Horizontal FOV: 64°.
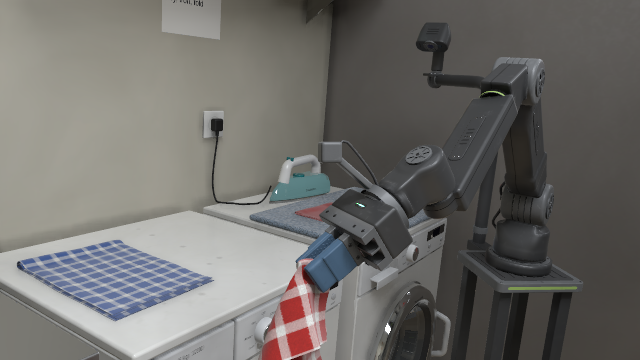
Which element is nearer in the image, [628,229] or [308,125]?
[628,229]

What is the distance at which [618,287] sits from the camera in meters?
1.599

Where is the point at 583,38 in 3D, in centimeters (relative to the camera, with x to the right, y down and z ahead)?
(80.8, -43.4, 156.7)

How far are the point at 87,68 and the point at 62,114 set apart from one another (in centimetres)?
12.8

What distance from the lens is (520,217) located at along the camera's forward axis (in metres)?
1.046

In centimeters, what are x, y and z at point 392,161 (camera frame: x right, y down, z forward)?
(28.2, -7.2, 198.5)

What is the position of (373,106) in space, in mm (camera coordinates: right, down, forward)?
(209, -288, 2001)

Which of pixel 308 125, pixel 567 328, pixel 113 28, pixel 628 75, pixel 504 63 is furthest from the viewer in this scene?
pixel 308 125

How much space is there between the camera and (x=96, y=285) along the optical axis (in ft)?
3.190

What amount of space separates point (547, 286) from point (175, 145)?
3.458 feet

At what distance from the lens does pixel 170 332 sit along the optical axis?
830mm

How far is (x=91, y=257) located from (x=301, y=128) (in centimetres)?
106.6

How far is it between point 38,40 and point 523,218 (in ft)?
3.658

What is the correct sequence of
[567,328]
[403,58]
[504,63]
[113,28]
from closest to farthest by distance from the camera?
[504,63] < [113,28] < [567,328] < [403,58]

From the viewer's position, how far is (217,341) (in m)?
0.903

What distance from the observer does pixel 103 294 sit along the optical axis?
937 millimetres

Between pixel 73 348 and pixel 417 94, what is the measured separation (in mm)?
1498

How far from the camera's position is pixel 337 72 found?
2.073m

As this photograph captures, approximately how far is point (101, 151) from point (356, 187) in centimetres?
95.2

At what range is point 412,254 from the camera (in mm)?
1500

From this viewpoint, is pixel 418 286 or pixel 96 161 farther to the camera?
pixel 418 286

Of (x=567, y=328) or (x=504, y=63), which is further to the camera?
(x=567, y=328)

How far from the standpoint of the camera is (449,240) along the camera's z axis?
6.213 feet
